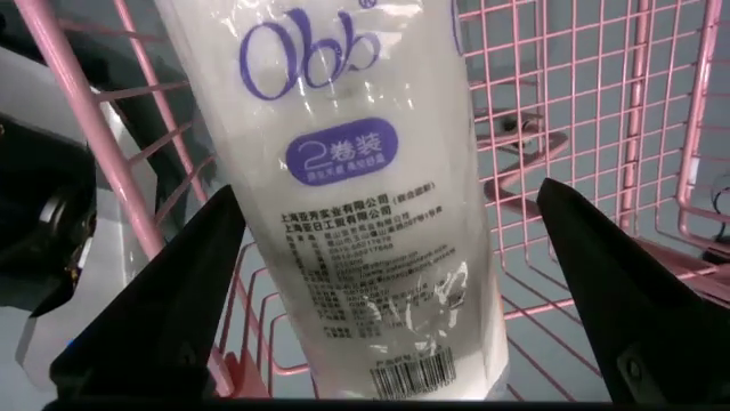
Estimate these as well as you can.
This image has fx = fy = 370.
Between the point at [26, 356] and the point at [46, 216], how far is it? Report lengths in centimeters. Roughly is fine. My estimate is 27 centimeters.
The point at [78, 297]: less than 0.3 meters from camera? No.
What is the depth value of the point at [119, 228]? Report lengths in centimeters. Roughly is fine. That's 62 centimeters.
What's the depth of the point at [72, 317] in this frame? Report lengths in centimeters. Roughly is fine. Around 66 centimeters.
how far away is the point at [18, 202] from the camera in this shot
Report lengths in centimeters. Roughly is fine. It's 60 centimeters away.
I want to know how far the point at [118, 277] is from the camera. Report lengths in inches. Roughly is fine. Approximately 25 inches.
